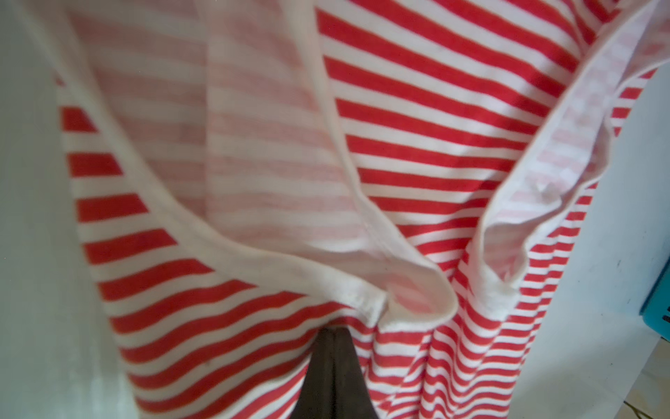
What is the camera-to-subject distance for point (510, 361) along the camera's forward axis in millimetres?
150

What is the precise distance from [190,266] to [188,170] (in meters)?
0.027

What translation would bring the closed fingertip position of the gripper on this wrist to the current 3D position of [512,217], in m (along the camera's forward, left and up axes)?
(0.011, -0.081, 0.047)

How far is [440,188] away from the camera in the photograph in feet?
0.294

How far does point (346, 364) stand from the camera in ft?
0.237

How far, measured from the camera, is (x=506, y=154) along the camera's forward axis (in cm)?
9.2

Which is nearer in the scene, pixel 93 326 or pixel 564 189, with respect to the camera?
pixel 93 326

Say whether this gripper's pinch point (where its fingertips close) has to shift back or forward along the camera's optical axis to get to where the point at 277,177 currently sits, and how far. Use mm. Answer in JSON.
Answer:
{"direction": "back", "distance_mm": 24}

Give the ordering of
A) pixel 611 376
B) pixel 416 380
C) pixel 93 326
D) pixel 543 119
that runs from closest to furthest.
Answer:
pixel 93 326, pixel 543 119, pixel 416 380, pixel 611 376

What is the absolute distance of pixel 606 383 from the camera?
1.040 feet

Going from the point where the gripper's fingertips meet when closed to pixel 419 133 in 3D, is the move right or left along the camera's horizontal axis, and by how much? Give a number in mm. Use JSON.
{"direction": "right", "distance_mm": 29}

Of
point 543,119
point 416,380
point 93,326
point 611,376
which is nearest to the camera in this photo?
point 93,326

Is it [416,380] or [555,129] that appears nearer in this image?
[555,129]

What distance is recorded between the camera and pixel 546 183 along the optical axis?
10.4 centimetres

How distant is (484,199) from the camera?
98mm

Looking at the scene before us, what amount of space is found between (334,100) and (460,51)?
44 mm

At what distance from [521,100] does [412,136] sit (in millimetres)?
46

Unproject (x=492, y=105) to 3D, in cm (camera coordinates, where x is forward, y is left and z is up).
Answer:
(8.3, -5.6, 3.4)

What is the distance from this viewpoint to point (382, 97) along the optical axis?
71 mm

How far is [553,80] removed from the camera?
87 mm

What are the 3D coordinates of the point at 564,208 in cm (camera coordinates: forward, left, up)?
(11.0, -10.9, 0.0)

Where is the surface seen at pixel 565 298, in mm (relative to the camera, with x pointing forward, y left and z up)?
(184, -183, -66)

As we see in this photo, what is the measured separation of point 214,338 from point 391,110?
0.090 meters

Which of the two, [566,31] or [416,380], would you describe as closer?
[566,31]

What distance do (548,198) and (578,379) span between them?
0.295 m

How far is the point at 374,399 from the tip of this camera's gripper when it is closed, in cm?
4.5

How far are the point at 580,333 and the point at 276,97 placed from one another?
32.6 centimetres
